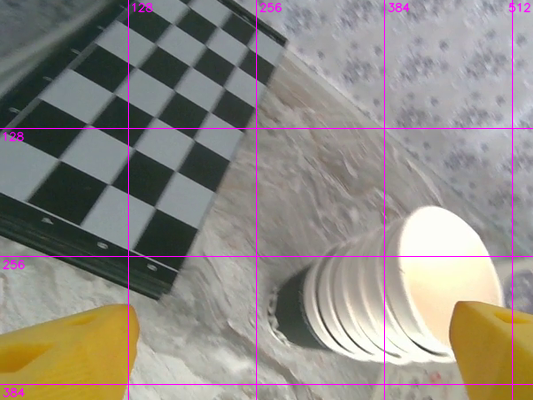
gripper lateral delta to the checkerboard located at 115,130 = left: 15.3 cm
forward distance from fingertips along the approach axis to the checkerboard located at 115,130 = 22.2 cm
